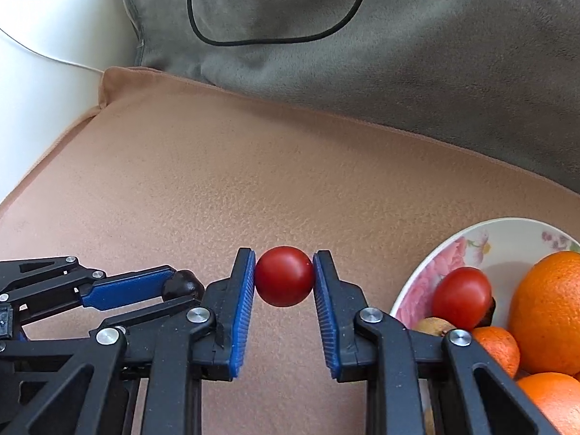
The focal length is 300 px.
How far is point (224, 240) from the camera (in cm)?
20.6
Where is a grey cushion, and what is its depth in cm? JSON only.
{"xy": [424, 23], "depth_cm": 15.1}
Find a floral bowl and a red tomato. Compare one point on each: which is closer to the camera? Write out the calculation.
Floral bowl: pixel (463, 240), depth ≈ 14.7 cm
Red tomato: pixel (283, 275), depth ≈ 11.4 cm
Compare the depths: 11.4 < 14.7
Answer: red tomato
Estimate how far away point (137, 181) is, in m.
0.257
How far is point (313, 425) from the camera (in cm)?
12.0
